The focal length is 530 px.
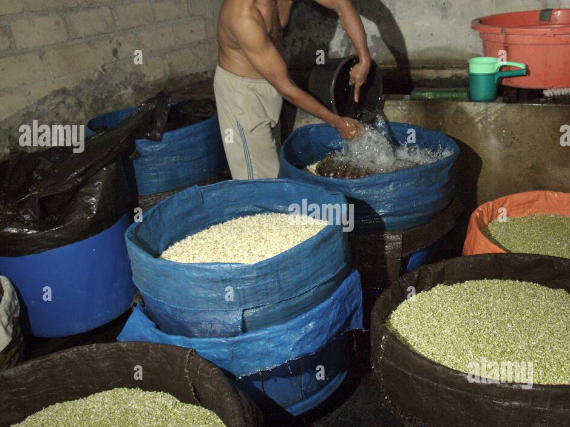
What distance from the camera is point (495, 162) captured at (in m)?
3.37

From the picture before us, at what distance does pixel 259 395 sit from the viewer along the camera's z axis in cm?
207

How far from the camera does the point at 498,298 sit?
78.2 inches

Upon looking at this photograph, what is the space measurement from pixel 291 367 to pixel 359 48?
6.58ft

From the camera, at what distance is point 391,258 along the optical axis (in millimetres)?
2675

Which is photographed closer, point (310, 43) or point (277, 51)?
point (277, 51)

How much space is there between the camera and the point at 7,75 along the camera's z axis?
3.09 m

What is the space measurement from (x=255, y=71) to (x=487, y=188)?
1678mm

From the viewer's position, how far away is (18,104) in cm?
316

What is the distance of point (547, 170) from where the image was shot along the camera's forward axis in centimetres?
324

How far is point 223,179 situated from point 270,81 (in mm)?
970

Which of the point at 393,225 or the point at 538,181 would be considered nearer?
the point at 393,225

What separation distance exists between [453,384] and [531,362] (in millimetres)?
295

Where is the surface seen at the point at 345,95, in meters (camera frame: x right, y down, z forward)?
(0.38, -0.73, 3.31)

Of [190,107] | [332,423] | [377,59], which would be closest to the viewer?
[332,423]

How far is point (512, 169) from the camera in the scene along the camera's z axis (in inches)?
132

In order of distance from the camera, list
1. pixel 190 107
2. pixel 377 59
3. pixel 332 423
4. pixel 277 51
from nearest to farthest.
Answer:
pixel 332 423 < pixel 277 51 < pixel 190 107 < pixel 377 59

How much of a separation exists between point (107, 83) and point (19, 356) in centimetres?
190

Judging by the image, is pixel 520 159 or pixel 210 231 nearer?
pixel 210 231

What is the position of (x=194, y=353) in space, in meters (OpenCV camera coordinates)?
(-0.31, 0.49, 1.83)

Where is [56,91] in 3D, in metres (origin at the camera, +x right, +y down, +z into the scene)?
(-1.37, -0.73, 3.36)

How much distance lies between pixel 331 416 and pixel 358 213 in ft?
3.19

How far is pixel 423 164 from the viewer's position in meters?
2.88
